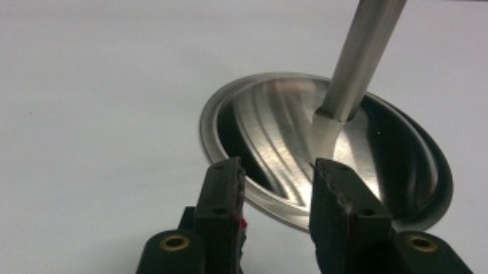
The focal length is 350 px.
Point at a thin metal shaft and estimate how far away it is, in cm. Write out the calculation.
Location: (366, 50)
Endpoints: (347, 40), (381, 56)
Span in pixels = sqrt((381 - 347)**2 + (56 - 40)**2) = 38 px
Physical span ~ 1.8 cm
Depth = focal length * physical span / span in pixels = 350 * 1.8 / 38 = 16.6 cm
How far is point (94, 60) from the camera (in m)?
0.230
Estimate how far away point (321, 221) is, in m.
0.095
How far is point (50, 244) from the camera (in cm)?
13.1
